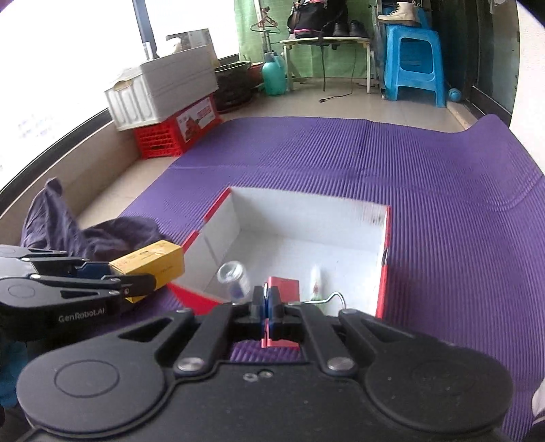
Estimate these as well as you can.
Pick the nearer of the spot at (394, 252) and the spot at (261, 179). Answer: the spot at (394, 252)
Looking at this photo, is the spot at (404, 150) or the spot at (438, 180) farther from where the picture was taken? Answer: the spot at (404, 150)
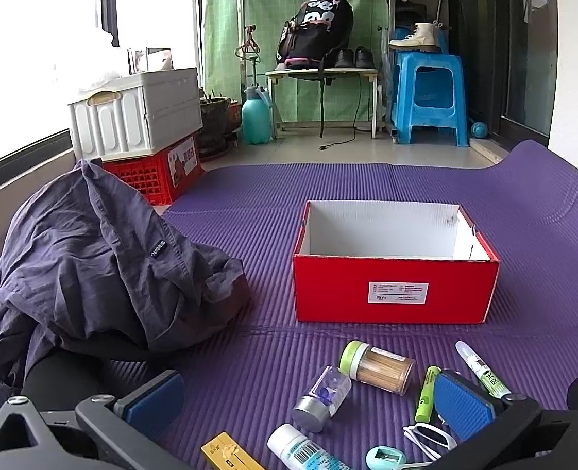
Pick the nearer of the spot at (153, 10) and the spot at (391, 220). Answer: the spot at (391, 220)
Looking at this photo, is the spot at (395, 392) or the spot at (47, 188) farther from where the picture was taken? Answer: the spot at (47, 188)
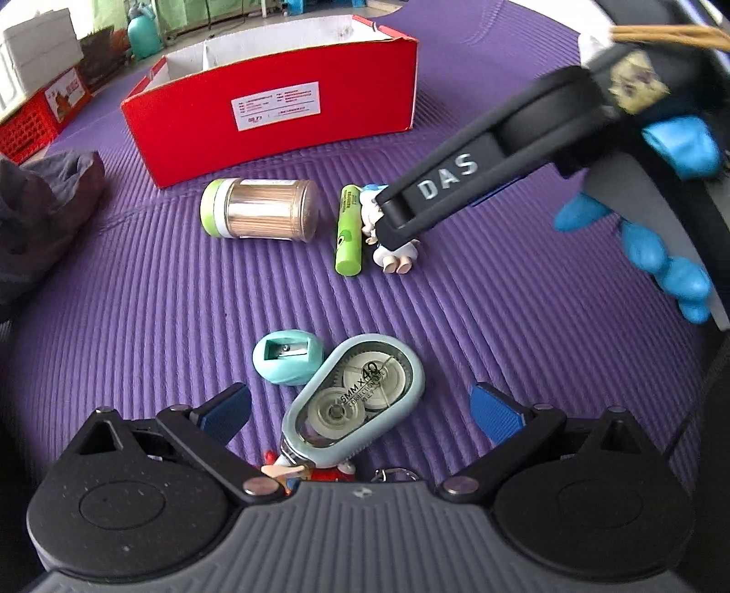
Pick the nearer of the spot at (212, 551) and the spot at (584, 98). Answer: the spot at (212, 551)
Looking at this photo, is the spot at (175, 236) or the spot at (582, 330) farther from where the picture was taken? Answer: the spot at (175, 236)
